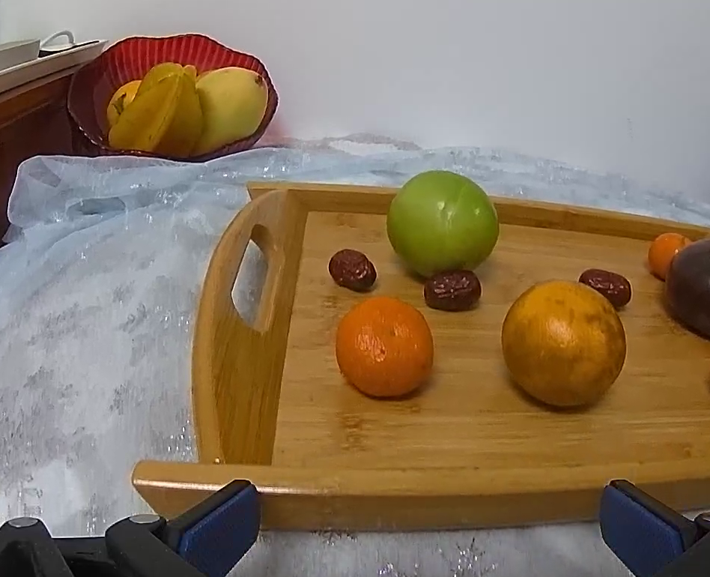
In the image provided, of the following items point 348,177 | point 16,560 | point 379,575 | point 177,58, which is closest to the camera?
point 16,560

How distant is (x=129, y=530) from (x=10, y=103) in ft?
1.533

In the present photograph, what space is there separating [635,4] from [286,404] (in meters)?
0.697

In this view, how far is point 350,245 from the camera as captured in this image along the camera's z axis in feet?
1.138

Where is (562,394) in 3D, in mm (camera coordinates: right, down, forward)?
(83, 42, 211)

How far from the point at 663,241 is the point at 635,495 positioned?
0.905ft

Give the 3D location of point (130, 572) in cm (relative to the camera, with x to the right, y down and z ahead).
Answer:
(-3.8, 4.4, 7.7)

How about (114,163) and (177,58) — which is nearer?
(114,163)

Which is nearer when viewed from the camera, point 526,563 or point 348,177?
point 526,563

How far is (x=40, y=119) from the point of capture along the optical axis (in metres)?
0.469

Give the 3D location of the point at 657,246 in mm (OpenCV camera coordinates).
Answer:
(202, -32, 337)

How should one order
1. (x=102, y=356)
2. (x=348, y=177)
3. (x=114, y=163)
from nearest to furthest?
(x=102, y=356) → (x=114, y=163) → (x=348, y=177)

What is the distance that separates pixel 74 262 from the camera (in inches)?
13.55

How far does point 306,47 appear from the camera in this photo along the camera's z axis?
0.654 meters

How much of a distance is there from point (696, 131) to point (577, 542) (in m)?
0.736

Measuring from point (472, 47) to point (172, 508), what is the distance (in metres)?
0.647

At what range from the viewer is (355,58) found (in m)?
0.663

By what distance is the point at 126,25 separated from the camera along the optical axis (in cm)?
62.8

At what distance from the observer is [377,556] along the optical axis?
0.175m

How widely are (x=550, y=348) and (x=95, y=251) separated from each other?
296 mm

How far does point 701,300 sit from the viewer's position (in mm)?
273

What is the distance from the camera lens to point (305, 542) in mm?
179

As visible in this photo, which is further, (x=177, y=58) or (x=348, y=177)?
(x=177, y=58)
